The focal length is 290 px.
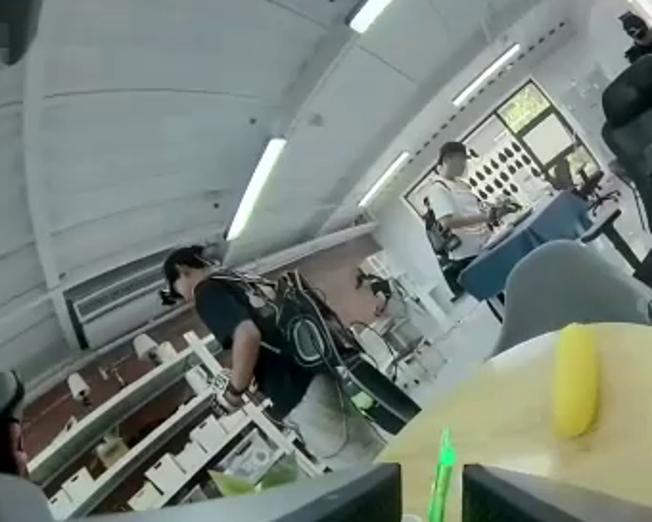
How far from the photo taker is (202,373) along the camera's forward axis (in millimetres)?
2811

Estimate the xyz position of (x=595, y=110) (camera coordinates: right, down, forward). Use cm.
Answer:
(451.7, -314.6, 365.4)

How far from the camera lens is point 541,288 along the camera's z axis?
0.608 metres

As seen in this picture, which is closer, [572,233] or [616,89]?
[616,89]

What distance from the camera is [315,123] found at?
3.310m

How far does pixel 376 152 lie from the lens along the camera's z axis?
4.511 meters

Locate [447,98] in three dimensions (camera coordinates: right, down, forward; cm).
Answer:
(170.2, -263.9, 414.7)

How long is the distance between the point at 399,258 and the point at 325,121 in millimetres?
3597

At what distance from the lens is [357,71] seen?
289.6cm

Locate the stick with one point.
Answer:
(438, 498)

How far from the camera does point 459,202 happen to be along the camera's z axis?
2.086 m

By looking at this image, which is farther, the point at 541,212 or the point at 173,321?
the point at 173,321

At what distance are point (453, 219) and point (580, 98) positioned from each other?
15.788 ft

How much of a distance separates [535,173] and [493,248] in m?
4.646

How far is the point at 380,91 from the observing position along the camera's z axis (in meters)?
3.380

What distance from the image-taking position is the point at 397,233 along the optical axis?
602.8 cm

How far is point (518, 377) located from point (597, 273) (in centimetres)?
37.7

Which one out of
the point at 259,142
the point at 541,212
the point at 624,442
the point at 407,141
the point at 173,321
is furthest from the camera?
the point at 407,141
